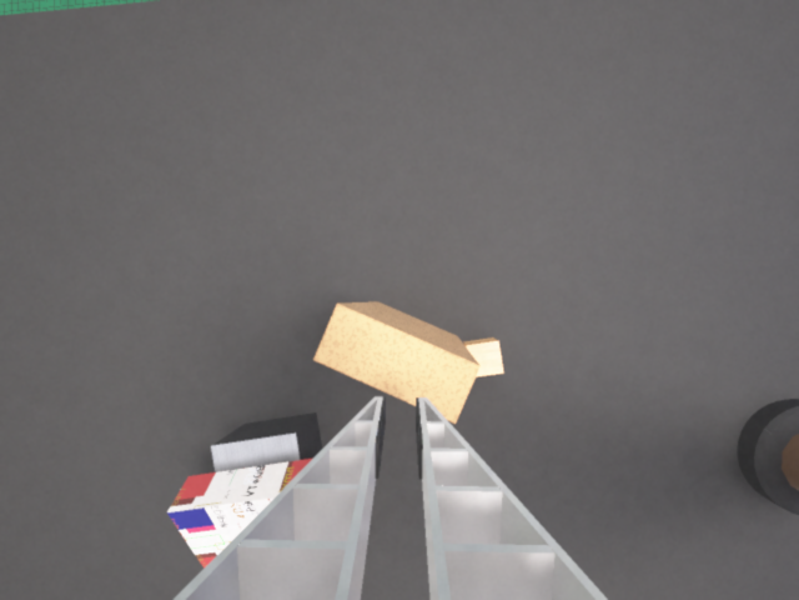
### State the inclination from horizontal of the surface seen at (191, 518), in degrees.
approximately 25°

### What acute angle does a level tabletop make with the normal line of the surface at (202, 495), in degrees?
approximately 25°

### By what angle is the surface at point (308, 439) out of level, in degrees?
approximately 90°

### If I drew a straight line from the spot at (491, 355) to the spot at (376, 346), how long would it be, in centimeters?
approximately 15.1 centimeters

